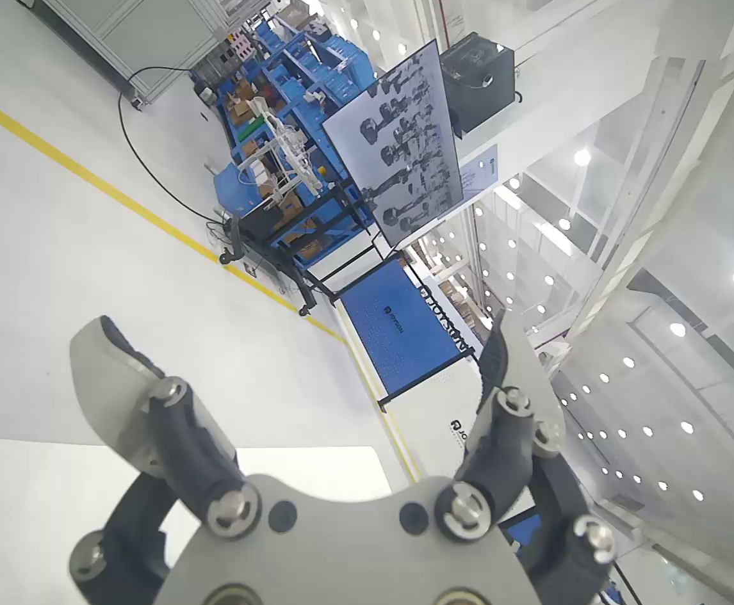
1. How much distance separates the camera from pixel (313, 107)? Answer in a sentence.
The estimated depth of pixel (313, 107) from the camera is 2.63 metres.
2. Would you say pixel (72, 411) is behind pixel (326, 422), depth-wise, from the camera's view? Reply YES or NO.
NO
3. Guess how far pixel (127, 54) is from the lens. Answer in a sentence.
Along the camera's viewing axis, pixel (127, 54) is 1.86 metres out.
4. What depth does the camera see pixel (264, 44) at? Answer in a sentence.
The range from the camera to pixel (264, 44) is 3.25 metres.
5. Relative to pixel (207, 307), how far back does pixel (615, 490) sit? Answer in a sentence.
From the viewpoint, pixel (615, 490) is farther than pixel (207, 307) by approximately 4.89 metres.
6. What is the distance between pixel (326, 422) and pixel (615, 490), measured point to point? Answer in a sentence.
In the real scene, pixel (326, 422) and pixel (615, 490) are separated by 7.85 metres, point to point.
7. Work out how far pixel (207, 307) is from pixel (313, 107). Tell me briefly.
Straight-line distance, pixel (207, 307) to pixel (313, 107): 2.07 metres.
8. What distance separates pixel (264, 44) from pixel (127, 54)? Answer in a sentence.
Pixel (264, 44) and pixel (127, 54) are 1.90 metres apart.
